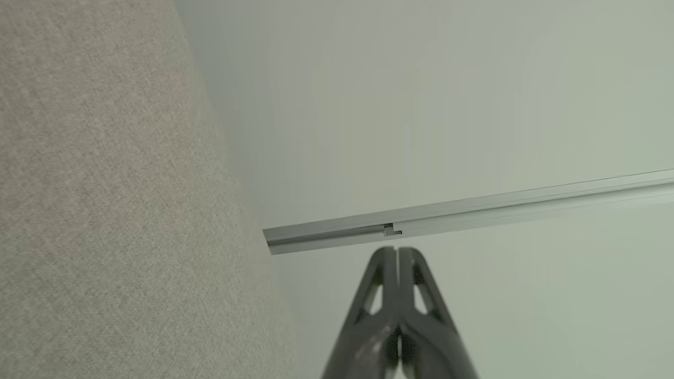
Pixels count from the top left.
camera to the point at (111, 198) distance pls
I'd say 23.6 centimetres.
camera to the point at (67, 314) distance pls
I'd say 19.3 centimetres.
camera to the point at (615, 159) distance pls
I'd say 65.3 centimetres.
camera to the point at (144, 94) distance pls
I'd say 28.9 centimetres.
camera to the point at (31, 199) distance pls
I'd say 19.0 centimetres.
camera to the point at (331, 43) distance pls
I'd say 63.0 centimetres.
